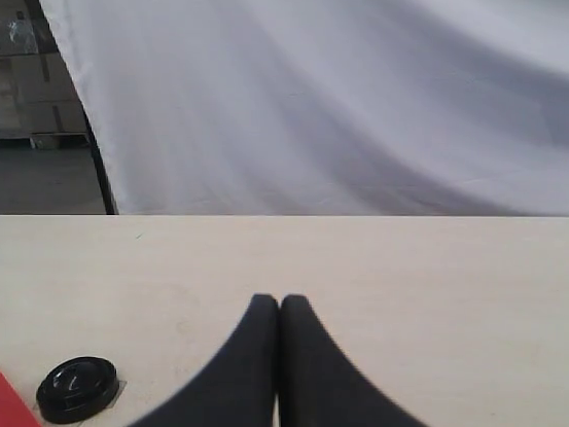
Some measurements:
what depth is pixel <457, 192> at
=> approx. 1185 millimetres
what depth is pixel <547, 404> at
=> approx. 385 millimetres
what depth is pixel <56, 120> at
=> approx. 4502 millimetres
what depth is pixel <293, 102> at
=> approx. 1208 millimetres
what depth is pixel <197, 15> at
=> approx. 1183 millimetres
what depth is pixel <150, 350> at
=> approx. 477 millimetres
Please report the distance between the lens and pixel <424, 0>.
=> approx. 1042 millimetres
